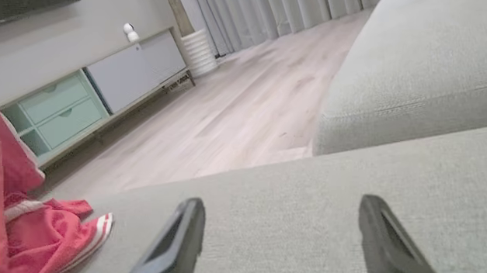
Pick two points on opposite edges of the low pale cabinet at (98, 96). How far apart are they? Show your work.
True size: about 34.7 cm
Edge pixels: (84, 67), (110, 121)
Apparent size = sqrt((110 - 84)^2 + (121 - 67)^2) = 60 px
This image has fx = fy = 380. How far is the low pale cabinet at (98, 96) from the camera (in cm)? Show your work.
Depth = focal length * true size / apparent size = 380 * 34.7 / 60 = 219.8 cm
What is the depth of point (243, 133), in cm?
171.2
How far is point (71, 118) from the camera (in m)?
2.195
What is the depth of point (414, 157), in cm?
31.1
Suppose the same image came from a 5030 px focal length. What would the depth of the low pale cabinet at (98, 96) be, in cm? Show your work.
Depth = focal length * true size / apparent size = 5030 * 34.7 / 60 = 2909.0 cm
